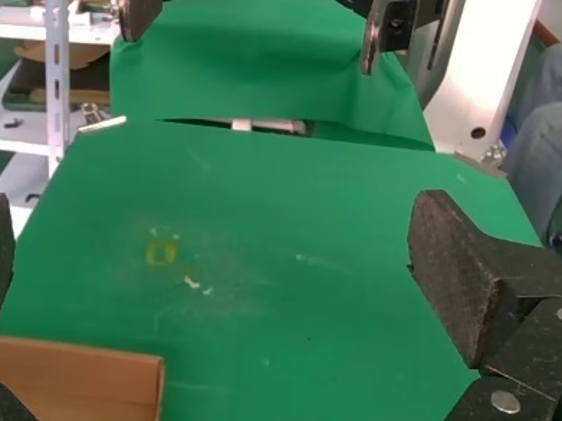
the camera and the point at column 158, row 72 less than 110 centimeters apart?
Nope

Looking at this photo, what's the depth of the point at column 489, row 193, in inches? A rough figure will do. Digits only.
36

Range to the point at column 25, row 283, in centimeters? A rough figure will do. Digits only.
61

